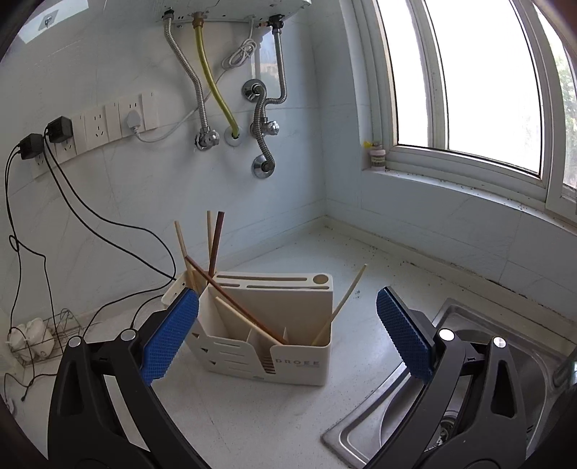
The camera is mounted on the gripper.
Please tell me the depth of the surface at (304, 299) as seen from the camera.
(A) 11.4 cm (B) 24.8 cm
Answer: (B) 24.8 cm
Please tell me the depth of the surface at (171, 64) as seen from the camera.
(A) 55.7 cm (B) 34.5 cm
Answer: (B) 34.5 cm
Please tell me the depth of the surface at (397, 378) as seen from the camera.
(A) 37.4 cm (B) 25.1 cm
Answer: (B) 25.1 cm
Please tell me the depth of the surface at (233, 77) as seen from the camera.
(A) 44.1 cm (B) 78.1 cm
Answer: (A) 44.1 cm
Please tell me the depth of the surface at (234, 277) as seen from the camera.
(A) 45.7 cm (B) 118.9 cm (C) 73.7 cm (D) 28.3 cm
Answer: (D) 28.3 cm
Please tell me the depth of the surface at (163, 69) as seen from the camera.
(A) 49.2 cm (B) 34.1 cm
Answer: (B) 34.1 cm
Estimate the distance between the camera and the surface at (206, 230).
(A) 53.7 cm (B) 27.3 cm (C) 38.3 cm
Answer: (A) 53.7 cm
